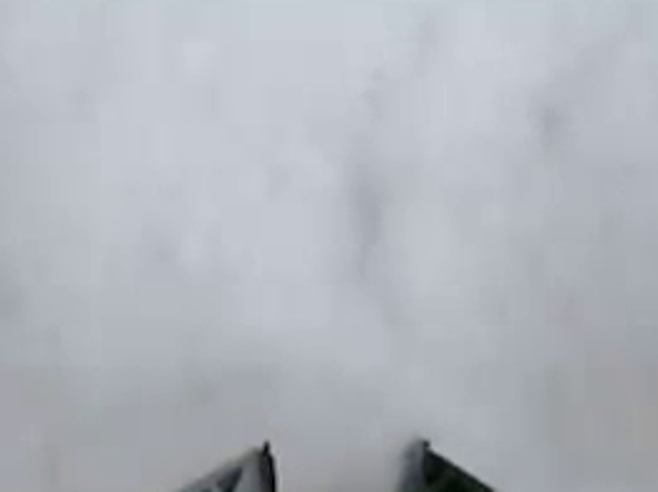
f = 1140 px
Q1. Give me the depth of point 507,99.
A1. 13.0 centimeters

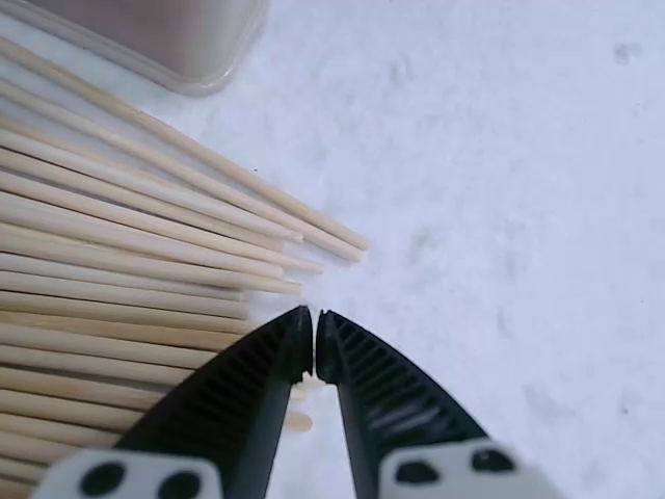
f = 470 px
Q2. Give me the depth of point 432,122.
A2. 22.5 centimeters

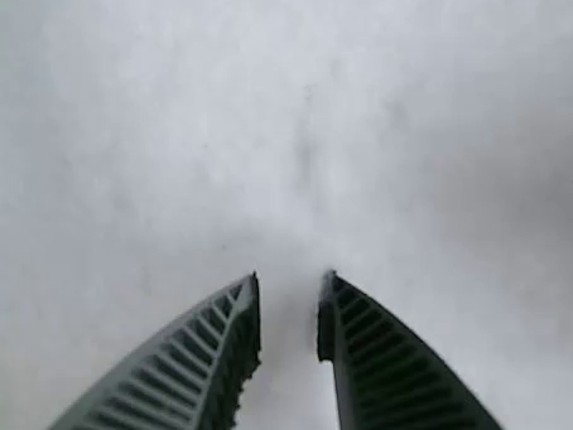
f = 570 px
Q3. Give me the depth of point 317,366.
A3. 13.3 centimeters

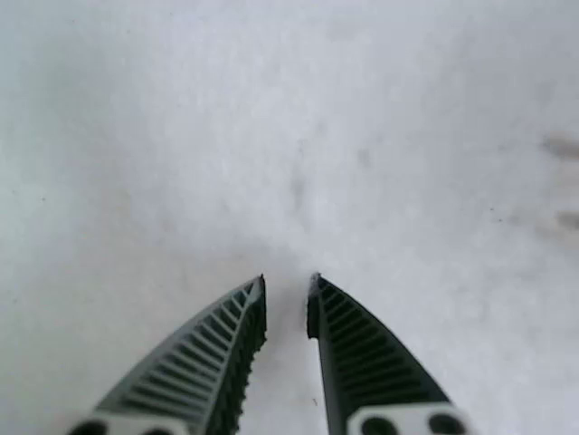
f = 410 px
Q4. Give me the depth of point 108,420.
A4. 7.3 centimeters

